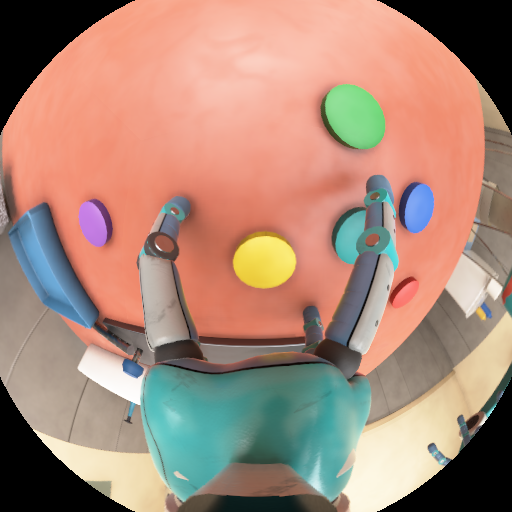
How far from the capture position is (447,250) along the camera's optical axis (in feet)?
0.388

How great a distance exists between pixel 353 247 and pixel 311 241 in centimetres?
3.1

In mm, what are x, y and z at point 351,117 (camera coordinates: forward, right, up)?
(63, 54, 78)

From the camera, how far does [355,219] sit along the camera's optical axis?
0.097 metres

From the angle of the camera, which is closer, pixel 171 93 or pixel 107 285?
pixel 171 93

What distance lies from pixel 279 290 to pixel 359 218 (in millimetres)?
85

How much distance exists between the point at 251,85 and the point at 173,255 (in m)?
0.102

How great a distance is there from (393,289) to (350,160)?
5.90 inches

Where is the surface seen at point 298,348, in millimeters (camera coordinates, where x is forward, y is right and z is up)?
(177, 50, -109)

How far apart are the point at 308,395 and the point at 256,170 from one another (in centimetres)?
10.3

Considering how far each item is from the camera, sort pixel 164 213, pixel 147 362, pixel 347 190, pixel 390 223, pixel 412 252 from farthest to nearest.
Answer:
1. pixel 147 362
2. pixel 412 252
3. pixel 347 190
4. pixel 164 213
5. pixel 390 223

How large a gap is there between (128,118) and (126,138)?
0.60 inches

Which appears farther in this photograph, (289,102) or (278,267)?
(278,267)

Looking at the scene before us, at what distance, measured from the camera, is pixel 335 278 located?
13.5 cm

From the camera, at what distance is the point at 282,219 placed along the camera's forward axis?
109mm

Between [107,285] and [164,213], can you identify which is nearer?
[164,213]

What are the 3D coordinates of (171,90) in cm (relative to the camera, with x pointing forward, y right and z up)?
(6.0, -5.2, 10.3)

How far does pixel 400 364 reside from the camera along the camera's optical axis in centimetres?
101.5

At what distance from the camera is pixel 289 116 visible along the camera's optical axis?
74 millimetres

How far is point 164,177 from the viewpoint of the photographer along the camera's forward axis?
0.302 ft

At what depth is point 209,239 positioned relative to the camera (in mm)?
117

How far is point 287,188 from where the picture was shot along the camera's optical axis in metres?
0.098

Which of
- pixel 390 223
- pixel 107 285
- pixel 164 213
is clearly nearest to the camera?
pixel 390 223
